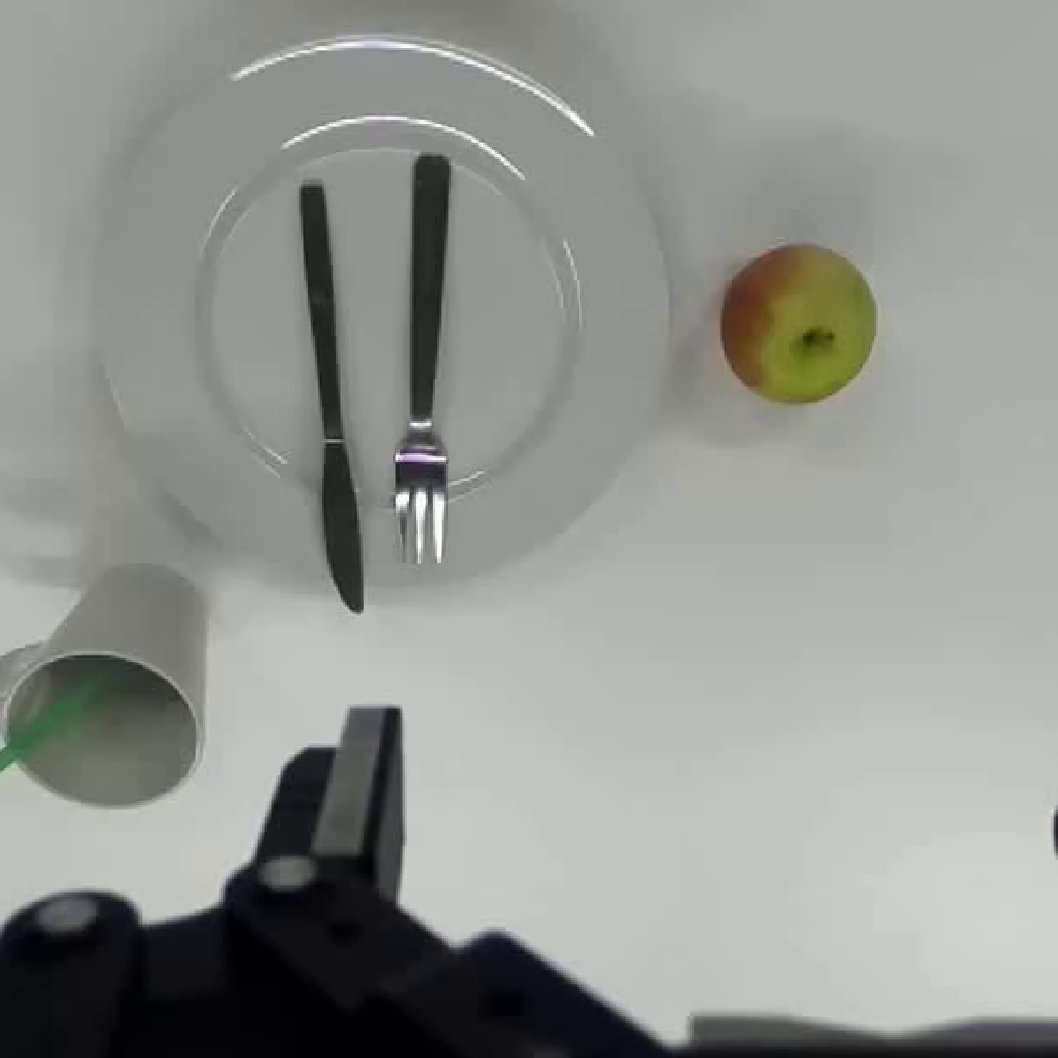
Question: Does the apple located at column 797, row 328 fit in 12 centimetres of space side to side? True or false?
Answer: true

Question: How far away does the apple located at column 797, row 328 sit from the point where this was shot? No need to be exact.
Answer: About 52 centimetres from the camera.

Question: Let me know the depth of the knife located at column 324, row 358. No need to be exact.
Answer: The depth is 56 centimetres.

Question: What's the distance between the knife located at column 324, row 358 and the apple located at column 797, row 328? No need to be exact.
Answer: I'd say 21 centimetres.

